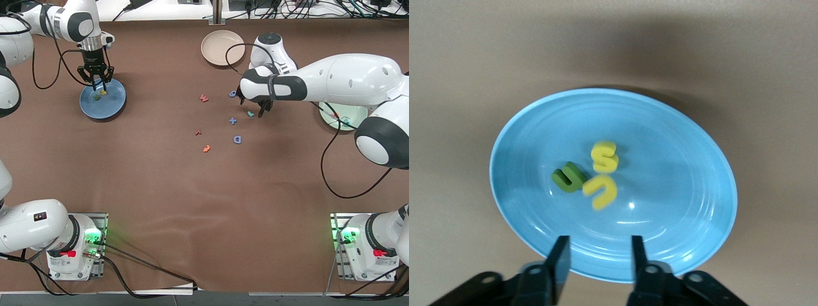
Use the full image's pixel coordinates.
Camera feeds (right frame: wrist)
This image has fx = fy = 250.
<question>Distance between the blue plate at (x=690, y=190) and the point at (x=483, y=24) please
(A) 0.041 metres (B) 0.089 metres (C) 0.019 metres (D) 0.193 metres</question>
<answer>D</answer>
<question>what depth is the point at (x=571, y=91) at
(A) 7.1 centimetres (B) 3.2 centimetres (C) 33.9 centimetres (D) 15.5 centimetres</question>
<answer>D</answer>
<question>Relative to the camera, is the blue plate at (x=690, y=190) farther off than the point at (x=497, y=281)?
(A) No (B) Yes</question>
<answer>B</answer>
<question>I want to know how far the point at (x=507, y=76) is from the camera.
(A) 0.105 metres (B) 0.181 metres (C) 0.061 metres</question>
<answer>B</answer>
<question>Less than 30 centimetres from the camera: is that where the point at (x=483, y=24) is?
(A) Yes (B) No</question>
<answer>A</answer>
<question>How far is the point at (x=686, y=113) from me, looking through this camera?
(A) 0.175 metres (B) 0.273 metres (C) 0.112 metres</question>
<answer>A</answer>
